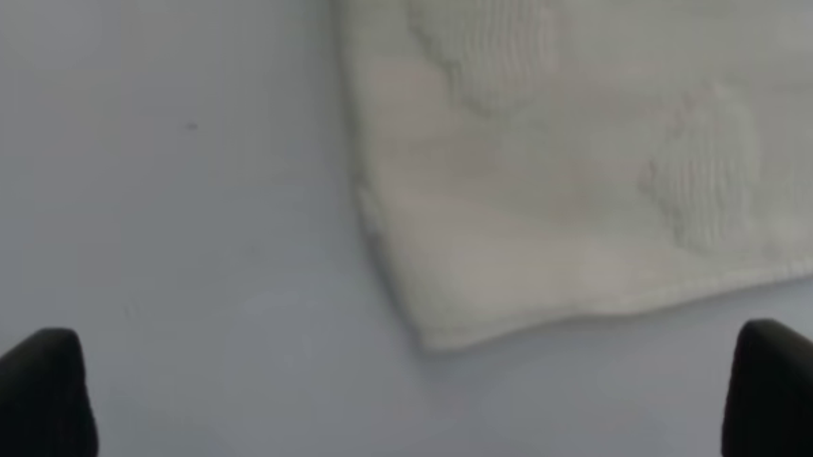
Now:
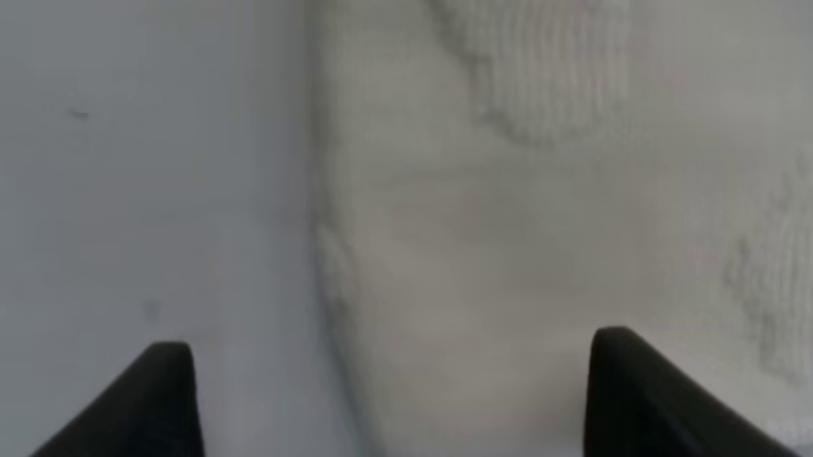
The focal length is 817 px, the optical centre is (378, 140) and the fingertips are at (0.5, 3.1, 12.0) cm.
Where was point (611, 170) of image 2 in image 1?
[550, 125]
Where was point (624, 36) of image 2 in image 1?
[550, 35]
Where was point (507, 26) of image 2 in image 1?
[469, 41]
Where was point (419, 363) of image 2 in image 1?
[435, 265]
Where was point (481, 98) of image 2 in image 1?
[456, 89]
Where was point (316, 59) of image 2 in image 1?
[343, 77]
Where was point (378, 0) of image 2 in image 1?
[381, 36]
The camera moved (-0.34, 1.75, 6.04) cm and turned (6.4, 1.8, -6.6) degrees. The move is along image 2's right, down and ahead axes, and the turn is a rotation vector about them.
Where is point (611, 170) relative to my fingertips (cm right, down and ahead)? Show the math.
Same point in image 1: (550, 125)
Lens distortion: small
With the camera's turn undone = (550, 125) rotated by (-6.4, -1.8, 6.6) degrees = (520, 235)
Shift in x = 520 - 611 = -91 px
Pixels from centre = 520 - 378 = 142 px
Depth = (focal length * move right - pixels from centre * move ahead) / shift = (817 * (-0.34) - 142 * 6.04) / (-91) = (-277.78 - 857.68) / (-91) = -1135.46 / (-91) = 12.5 cm
Right of the camera = (x - centre x) * depth / focal length = (611 - 378) * 12.5 / 817 = 3.6 cm
Down from the camera = (y - centre y) * depth / focal length = (170 - 140) * 12.5 / 817 = 0.5 cm
From the fingertips = (right, down, depth) - fingertips = (3.6, 0.5, 12.5) - (0.5, 3.1, 12.0) = (3.1, -2.6, 0.5) cm
Is that point where the fingertips would close? no
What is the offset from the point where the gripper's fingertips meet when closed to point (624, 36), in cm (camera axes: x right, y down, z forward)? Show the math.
Same point in image 1: (550, 35)
Lens distortion: small
With the camera's turn undone = (550, 35) rotated by (-6.4, -1.8, 6.6) degrees = (528, 146)
Shift in y = 146 - 36 = 110 px
Pixels from centre = 146 - 140 = 6 px
Depth = (focal length * move down - pixels from centre * move ahead) / shift = (817 * 1.75 - 6 * 6.04) / 110 = (1429.75 - 36.24) / 110 = 1393.51 / 110 = 12.7 cm
Right of the camera = (x - centre x) * depth / focal length = (624 - 378) * 12.7 / 817 = 3.8 cm
Down from the camera = (y - centre y) * depth / focal length = (36 - 140) * 12.7 / 817 = -1.6 cm
From the fingertips = (right, down, depth) - fingertips = (3.8, -1.6, 12.7) - (0.5, 3.1, 12.0) = (3.3, -4.7, 0.7) cm
Is that point where the fingertips would close? no
